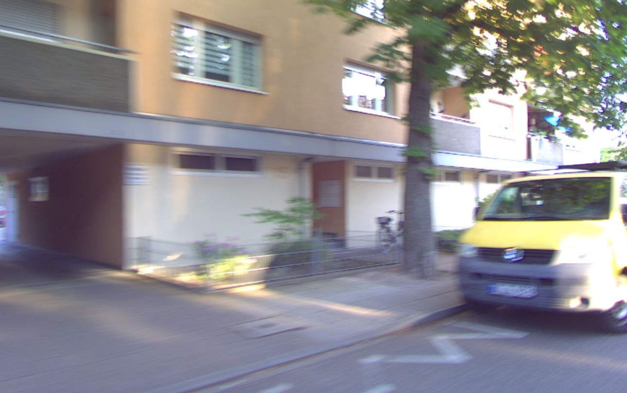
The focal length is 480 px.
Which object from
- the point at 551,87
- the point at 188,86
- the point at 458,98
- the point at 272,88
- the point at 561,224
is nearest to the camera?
the point at 561,224

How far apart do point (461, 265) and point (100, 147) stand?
7950 millimetres

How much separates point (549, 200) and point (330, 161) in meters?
7.25

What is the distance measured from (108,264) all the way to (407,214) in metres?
6.25

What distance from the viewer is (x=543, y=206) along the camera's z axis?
7.94 metres

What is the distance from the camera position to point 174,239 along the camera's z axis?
8.18 meters

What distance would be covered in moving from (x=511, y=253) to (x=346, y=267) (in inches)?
156

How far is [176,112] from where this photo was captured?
9981mm

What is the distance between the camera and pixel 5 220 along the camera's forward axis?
17492mm

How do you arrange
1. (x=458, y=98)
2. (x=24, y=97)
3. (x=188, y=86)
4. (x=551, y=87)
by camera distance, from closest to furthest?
(x=24, y=97)
(x=188, y=86)
(x=551, y=87)
(x=458, y=98)

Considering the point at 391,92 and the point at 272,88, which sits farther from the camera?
the point at 391,92

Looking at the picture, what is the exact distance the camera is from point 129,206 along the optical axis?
30.6 ft

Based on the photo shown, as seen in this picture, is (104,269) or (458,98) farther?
(458,98)

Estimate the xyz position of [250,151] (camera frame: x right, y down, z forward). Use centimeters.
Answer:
(-152, -104, 1146)

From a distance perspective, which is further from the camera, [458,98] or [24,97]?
[458,98]

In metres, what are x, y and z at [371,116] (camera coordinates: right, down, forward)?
(1.71, -2.30, 14.52)

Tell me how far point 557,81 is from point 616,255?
32.0ft

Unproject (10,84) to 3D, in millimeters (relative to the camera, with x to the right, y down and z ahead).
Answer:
(-4938, -1759, 7456)

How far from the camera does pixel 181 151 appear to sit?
10314 millimetres

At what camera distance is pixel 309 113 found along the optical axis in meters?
12.7

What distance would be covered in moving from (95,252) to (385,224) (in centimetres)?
732

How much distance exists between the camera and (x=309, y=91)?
12716 millimetres

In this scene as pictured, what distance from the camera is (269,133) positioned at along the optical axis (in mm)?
10855
